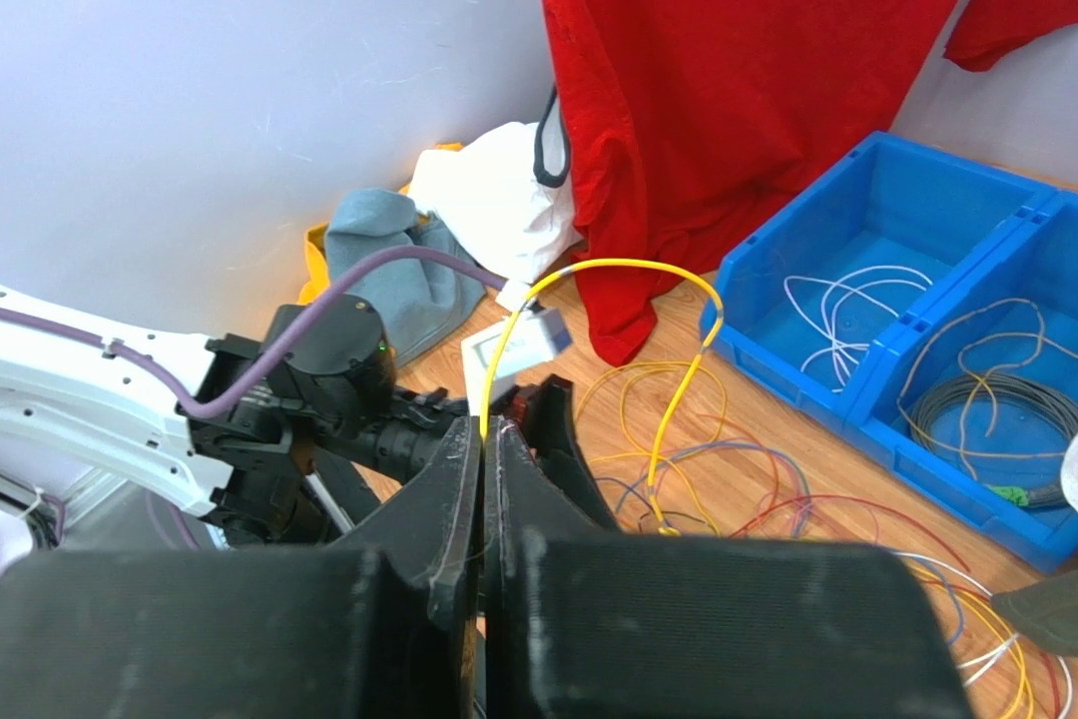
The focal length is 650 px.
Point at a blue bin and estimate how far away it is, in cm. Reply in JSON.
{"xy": [912, 208], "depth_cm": 60.0}
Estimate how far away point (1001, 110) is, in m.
0.63
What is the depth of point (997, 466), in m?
0.49
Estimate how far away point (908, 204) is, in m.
0.60
